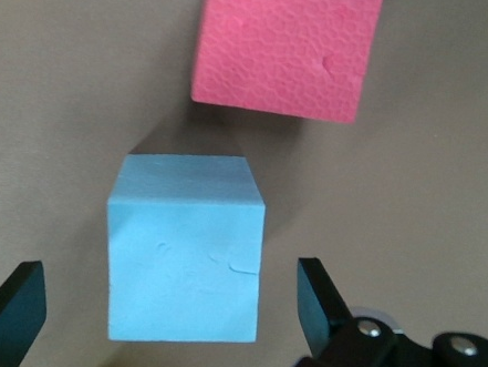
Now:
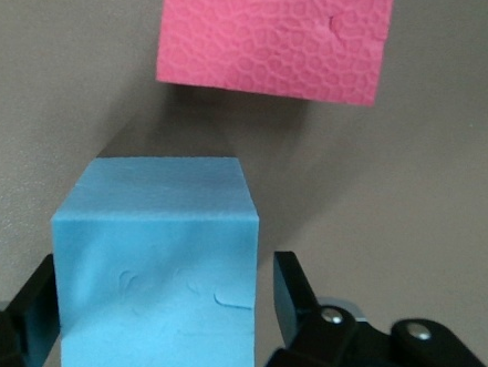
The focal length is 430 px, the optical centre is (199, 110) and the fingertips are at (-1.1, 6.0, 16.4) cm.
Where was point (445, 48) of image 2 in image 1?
[416, 73]
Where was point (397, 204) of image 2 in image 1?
[374, 198]
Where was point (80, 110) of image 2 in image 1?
[116, 114]
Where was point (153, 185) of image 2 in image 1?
[180, 178]
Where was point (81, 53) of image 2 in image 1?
[119, 69]
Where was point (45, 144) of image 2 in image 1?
[87, 141]
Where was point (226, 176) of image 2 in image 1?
[237, 172]
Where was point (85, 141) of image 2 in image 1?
[120, 139]
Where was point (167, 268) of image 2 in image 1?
[193, 242]
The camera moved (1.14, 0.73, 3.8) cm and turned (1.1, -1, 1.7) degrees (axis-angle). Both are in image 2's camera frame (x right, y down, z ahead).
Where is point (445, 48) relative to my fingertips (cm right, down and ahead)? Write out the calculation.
In image 1: (416, 73)
Lens distortion: small
Without the rotation = (416, 73) rotated by (-1.1, 1, -1.7) degrees = (424, 74)
Parallax in y = 74 - 48 = 26 px
Pixels from centre = 74 - 110 = -36 px
Depth = (focal length * move down - pixels from centre * move ahead) / parallax = (430 * 0.73 - (-36) * 3.8) / 26 = (313.9 - (-136.8)) / 26 = 450.7 / 26 = 17.3 cm
Right of the camera = (x - centre x) * depth / focal length = (445 - 199) * 17.3 / 430 = 9.9 cm
Down from the camera = (y - centre y) * depth / focal length = (48 - 110) * 17.3 / 430 = -2.5 cm
Offset = (right, down, depth) - fingertips = (9.9, -2.5, 17.3) - (-1.1, 6.0, 16.4) = (11.0, -8.5, 0.9) cm
Is that point where the fingertips would close? no
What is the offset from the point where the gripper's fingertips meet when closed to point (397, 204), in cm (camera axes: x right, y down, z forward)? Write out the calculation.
In image 1: (374, 198)
Lens distortion: small, but there's too little parallax to triangulate reliably
Depth ≈ 18.2 cm
Right of the camera = (x - centre x) * depth / focal length = (397 - 199) * 18.2 / 430 = 8.4 cm
Down from the camera = (y - centre y) * depth / focal length = (204 - 110) * 18.2 / 430 = 4.0 cm
Offset = (right, down, depth) - fingertips = (8.4, 4.0, 18.2) - (-1.1, 6.0, 16.4) = (9.5, -2.0, 1.8) cm
Is that point where the fingertips would close? no
